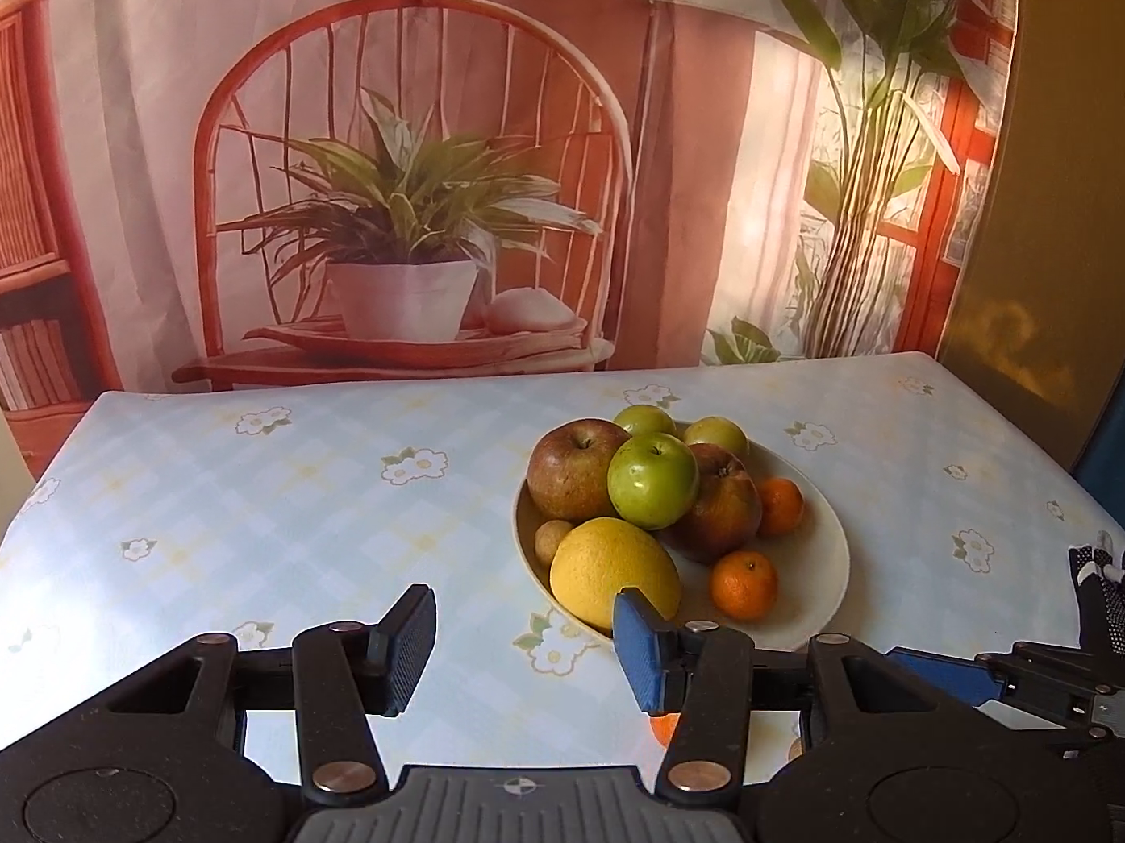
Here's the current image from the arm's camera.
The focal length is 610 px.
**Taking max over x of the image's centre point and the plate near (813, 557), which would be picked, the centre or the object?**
the object

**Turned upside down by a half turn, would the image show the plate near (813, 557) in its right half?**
no

